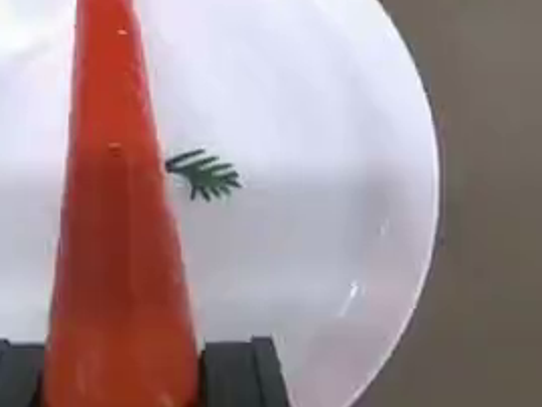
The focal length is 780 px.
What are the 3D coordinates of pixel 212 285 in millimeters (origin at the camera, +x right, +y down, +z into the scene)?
(-19, 26, 251)

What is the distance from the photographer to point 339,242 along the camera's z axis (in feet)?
0.851

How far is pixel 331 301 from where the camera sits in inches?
10.28

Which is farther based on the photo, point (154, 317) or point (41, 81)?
point (41, 81)

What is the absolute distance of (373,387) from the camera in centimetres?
27.2

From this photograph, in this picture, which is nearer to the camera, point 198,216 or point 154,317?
point 154,317

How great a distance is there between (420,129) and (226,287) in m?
0.080

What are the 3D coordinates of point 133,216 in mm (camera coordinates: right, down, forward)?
(-26, 2, 145)

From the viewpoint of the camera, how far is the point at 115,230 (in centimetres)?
14.1

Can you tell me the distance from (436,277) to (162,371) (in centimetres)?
16.7

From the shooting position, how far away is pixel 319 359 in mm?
262

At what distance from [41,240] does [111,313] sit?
0.115 meters

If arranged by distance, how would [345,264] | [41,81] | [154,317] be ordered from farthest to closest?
1. [345,264]
2. [41,81]
3. [154,317]

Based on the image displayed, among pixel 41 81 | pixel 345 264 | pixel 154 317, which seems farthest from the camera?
pixel 345 264

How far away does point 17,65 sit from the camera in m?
0.225

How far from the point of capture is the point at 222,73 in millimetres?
244

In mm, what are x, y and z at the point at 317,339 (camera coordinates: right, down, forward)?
(14, 44, 261)

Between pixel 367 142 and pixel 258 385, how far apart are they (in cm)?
14.1

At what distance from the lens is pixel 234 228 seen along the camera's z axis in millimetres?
251

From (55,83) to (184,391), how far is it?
135mm

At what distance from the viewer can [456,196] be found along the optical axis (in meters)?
0.272

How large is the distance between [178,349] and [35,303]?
0.399ft
